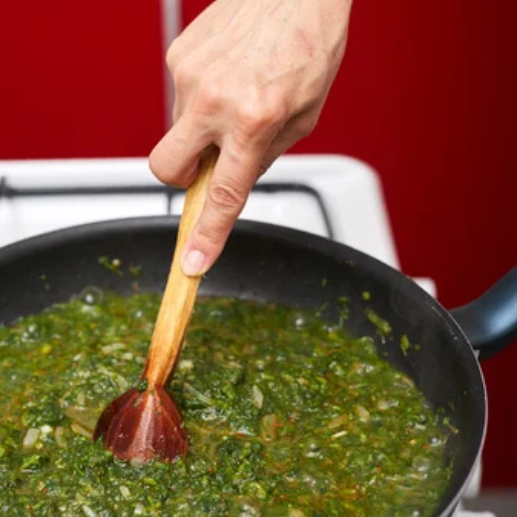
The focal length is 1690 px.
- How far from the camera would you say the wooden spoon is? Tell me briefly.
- Roughly 87.6 centimeters.
